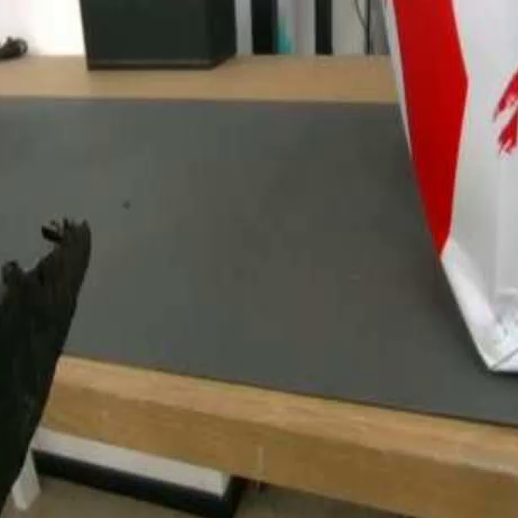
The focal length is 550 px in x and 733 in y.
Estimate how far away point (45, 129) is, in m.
0.562
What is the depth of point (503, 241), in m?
0.223
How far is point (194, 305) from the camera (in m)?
0.312
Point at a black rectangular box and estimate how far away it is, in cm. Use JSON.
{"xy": [164, 20], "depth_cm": 77.8}
